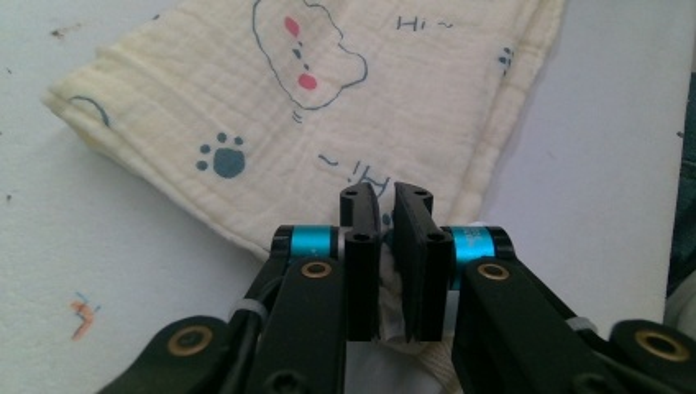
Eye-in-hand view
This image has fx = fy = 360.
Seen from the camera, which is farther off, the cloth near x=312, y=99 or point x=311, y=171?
the cloth near x=312, y=99
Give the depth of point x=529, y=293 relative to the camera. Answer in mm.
roughly 62 mm
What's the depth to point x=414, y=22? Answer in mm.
roughly 167 mm
